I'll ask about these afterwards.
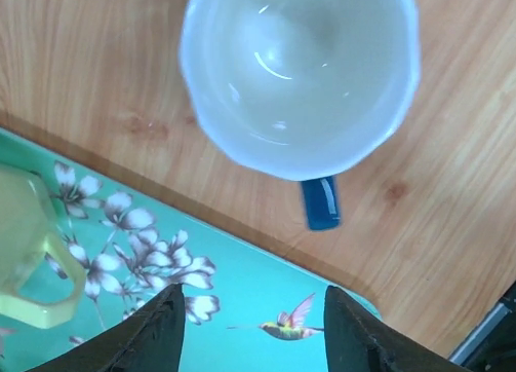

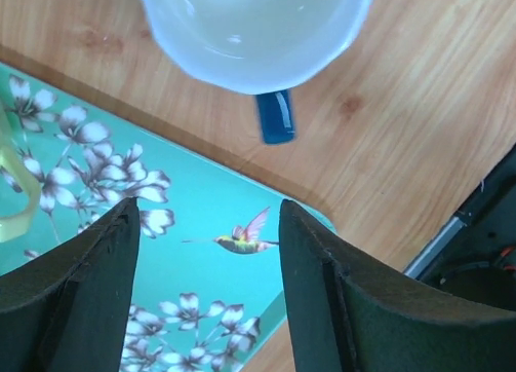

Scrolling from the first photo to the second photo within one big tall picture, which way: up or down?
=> down
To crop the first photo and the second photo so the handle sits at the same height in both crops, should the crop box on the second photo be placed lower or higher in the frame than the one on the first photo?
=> higher
